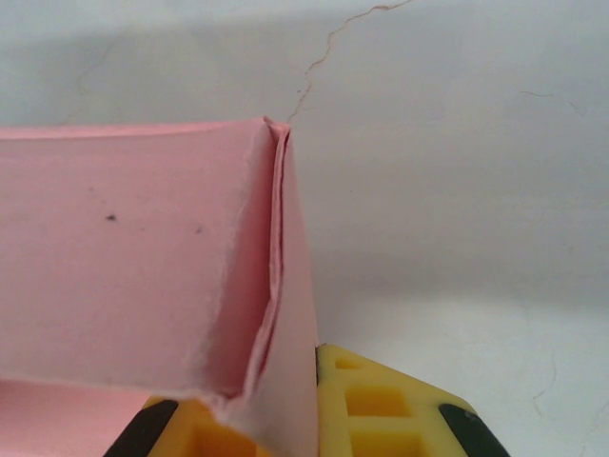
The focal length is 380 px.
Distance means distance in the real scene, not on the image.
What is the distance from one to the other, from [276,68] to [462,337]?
151 millimetres

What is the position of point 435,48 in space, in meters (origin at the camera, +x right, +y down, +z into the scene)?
(0.060, -0.082, 0.169)

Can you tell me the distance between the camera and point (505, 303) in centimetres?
14.8

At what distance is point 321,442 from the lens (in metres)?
0.055

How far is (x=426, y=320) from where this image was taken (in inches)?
6.07

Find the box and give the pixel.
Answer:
[144, 248]

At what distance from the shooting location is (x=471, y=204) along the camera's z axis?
0.156m

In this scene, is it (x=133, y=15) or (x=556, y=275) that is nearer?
(x=556, y=275)

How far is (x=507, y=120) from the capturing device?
15.7 cm

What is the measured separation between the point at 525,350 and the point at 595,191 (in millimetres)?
68

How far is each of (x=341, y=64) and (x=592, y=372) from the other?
165mm

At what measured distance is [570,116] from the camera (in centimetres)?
15.1

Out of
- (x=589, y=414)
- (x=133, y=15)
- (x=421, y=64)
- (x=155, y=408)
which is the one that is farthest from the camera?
(x=133, y=15)

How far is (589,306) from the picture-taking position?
0.461 ft

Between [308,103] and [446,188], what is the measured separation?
76mm

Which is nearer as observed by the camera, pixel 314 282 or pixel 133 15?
pixel 314 282

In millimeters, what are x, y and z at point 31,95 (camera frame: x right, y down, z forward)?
(-165, -81, 226)

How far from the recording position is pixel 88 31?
22.2 cm
